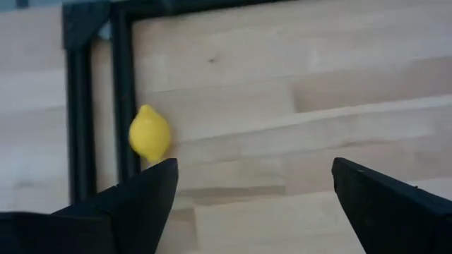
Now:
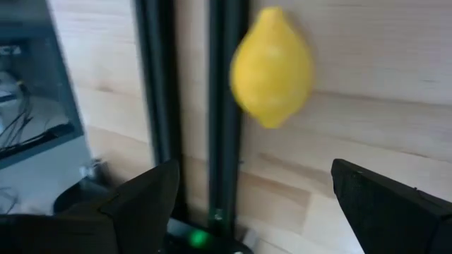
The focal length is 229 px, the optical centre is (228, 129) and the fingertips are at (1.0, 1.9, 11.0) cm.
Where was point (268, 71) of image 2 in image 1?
[147, 130]
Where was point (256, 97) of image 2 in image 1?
[144, 144]
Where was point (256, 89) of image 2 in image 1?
[143, 140]
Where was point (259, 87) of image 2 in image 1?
[145, 139]
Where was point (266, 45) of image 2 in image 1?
[145, 119]
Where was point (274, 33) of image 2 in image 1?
[148, 115]
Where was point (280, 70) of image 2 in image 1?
[153, 129]
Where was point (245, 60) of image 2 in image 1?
[135, 127]
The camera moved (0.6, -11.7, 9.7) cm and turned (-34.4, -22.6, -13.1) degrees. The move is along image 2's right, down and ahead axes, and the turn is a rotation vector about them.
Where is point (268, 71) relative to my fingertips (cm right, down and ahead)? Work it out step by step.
In image 1: (147, 130)
Lens distortion: small
Corrected for the turn = (147, 130) rotated by (34.4, 22.6, 13.1) degrees = (256, -34)
Disparity in y = -34 - 71 = -105 px
Pixels from centre = -34 - 129 = -163 px
Depth = (focal length * move down - pixels from centre * move ahead) / disparity = (229 * (-11.7) - (-163) * 9.7) / (-105) = (-2679.3 - (-1581.1)) / (-105) = -1098.2 / (-105) = 10.5 cm
Right of the camera = (x - centre x) * depth / focal length = (268 - 228) * 10.5 / 229 = 1.8 cm
Down from the camera = (y - centre y) * depth / focal length = (71 - 129) * 10.5 / 229 = -2.7 cm
From the fingertips = (right, down, depth) - fingertips = (1.8, -2.7, 10.5) - (1.0, 1.9, 11.0) = (0.8, -4.6, -0.5) cm
Between the fingers? no
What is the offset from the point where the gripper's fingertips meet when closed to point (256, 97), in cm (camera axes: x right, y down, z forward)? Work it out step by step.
In image 1: (144, 144)
Lens distortion: small
Corrected for the turn = (144, 144) rotated by (34.4, 22.6, 13.1) degrees = (250, -15)
Disparity in y = -15 - 97 = -112 px
Pixels from centre = -15 - 129 = -144 px
Depth = (focal length * move down - pixels from centre * move ahead) / disparity = (229 * (-11.7) - (-144) * 9.7) / (-112) = (-2679.3 - (-1396.8)) / (-112) = -1282.5 / (-112) = 11.5 cm
Right of the camera = (x - centre x) * depth / focal length = (256 - 228) * 11.5 / 229 = 1.4 cm
Down from the camera = (y - centre y) * depth / focal length = (97 - 129) * 11.5 / 229 = -1.6 cm
From the fingertips = (right, down, depth) - fingertips = (1.4, -1.6, 11.5) - (1.0, 1.9, 11.0) = (0.4, -3.5, 0.5) cm
Between the fingers? no
